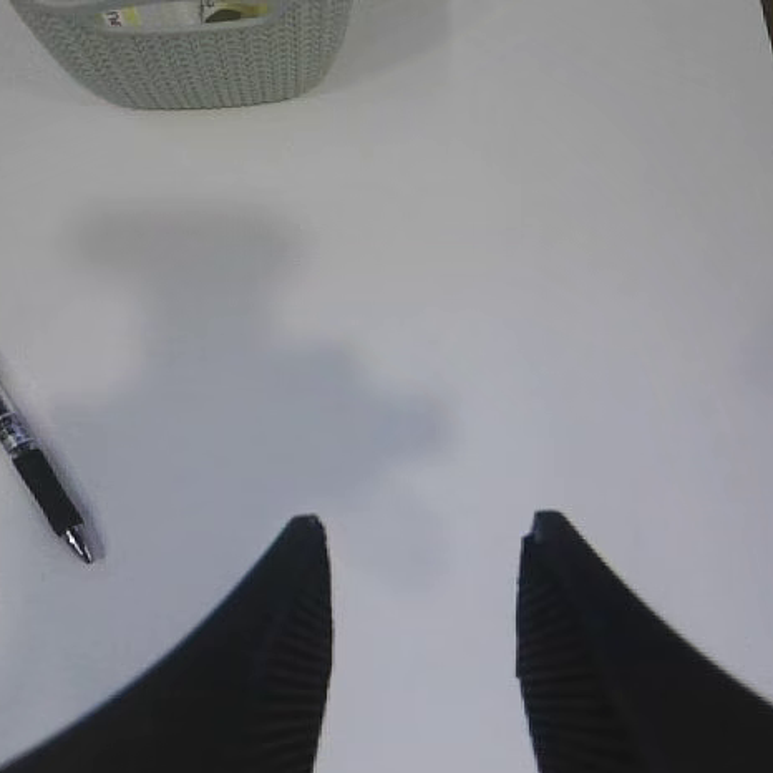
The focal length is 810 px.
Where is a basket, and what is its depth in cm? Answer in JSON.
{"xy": [266, 58], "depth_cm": 36.0}
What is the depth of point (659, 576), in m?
0.362
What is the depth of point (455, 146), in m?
0.413
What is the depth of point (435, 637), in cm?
34.7
